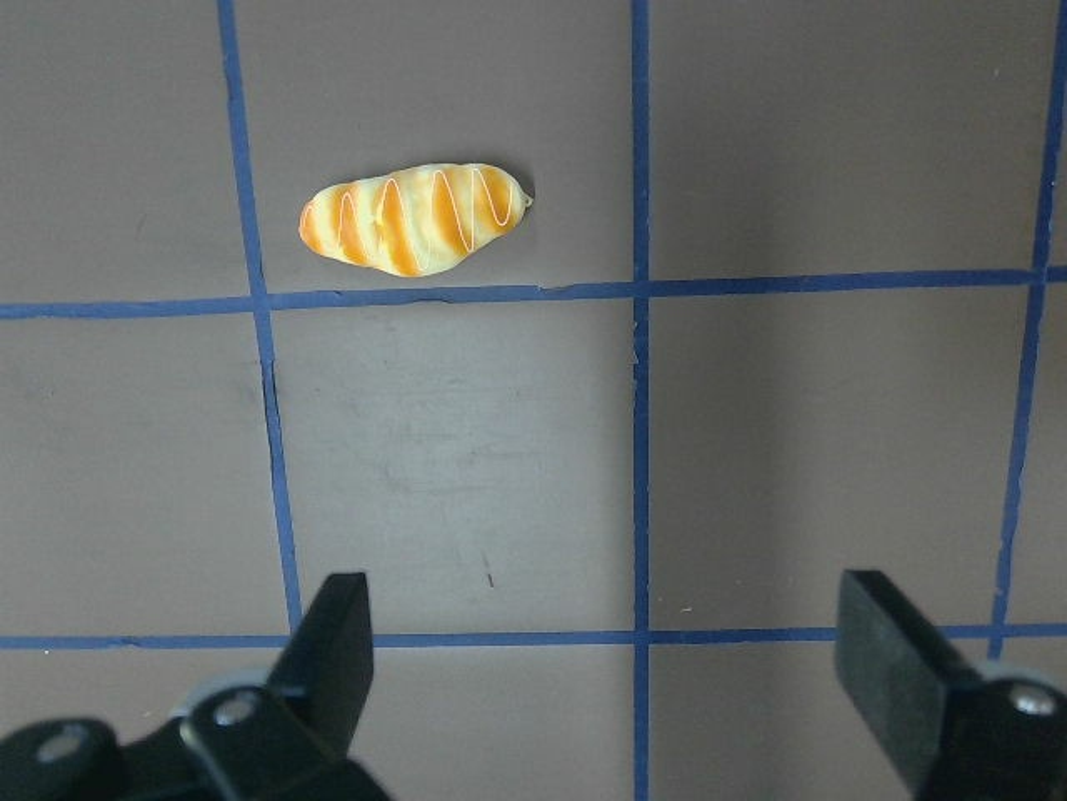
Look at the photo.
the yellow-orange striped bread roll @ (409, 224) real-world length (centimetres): 13.2
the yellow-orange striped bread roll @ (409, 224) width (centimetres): 5.9
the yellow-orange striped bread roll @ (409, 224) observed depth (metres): 0.442
